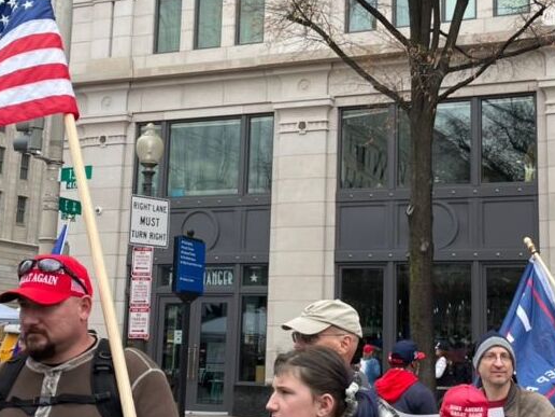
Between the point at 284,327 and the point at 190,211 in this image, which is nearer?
the point at 284,327

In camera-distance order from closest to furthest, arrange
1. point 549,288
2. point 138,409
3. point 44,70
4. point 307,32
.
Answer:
point 138,409 < point 44,70 < point 549,288 < point 307,32

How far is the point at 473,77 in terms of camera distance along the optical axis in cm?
1512

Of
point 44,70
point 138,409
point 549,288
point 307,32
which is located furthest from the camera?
point 307,32

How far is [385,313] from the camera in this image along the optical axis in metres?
19.5

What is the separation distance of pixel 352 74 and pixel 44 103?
17.0 meters

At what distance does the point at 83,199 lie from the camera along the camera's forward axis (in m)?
3.73

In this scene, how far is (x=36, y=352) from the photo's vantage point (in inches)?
122

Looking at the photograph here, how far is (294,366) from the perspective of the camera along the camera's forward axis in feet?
9.35

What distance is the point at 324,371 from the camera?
2.86 m

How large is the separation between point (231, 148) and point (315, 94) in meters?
2.73

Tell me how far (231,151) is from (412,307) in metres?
9.16

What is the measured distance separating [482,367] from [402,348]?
3.13 m

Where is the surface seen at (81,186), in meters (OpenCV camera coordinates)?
(-0.84, -0.09, 3.69)

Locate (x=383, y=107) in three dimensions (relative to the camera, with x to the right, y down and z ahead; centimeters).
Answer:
(259, -245, 2057)

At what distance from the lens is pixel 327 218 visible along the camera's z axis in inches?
810

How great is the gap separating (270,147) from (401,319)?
5.67 metres

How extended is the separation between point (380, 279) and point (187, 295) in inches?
310

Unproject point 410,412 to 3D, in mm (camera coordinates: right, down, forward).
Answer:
(1115, 1702, 7021)

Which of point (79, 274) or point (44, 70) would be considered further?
point (44, 70)

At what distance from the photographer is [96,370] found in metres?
3.15

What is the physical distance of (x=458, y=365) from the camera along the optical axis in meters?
18.4

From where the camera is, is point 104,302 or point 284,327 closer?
point 104,302
